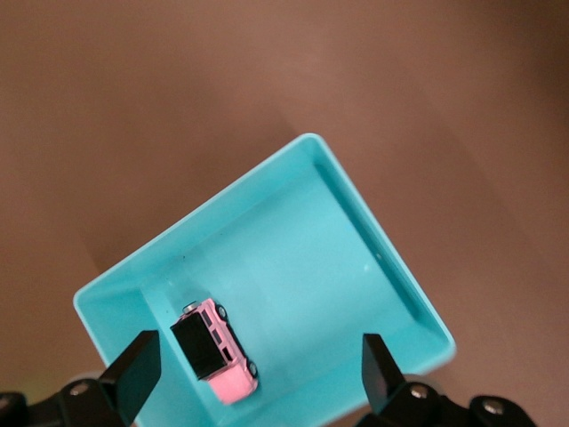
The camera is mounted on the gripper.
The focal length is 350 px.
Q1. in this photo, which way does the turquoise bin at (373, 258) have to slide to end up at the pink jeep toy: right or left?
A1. Left

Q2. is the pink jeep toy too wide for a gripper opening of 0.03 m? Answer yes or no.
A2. Yes

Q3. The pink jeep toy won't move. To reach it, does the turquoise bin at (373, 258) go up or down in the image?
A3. Down

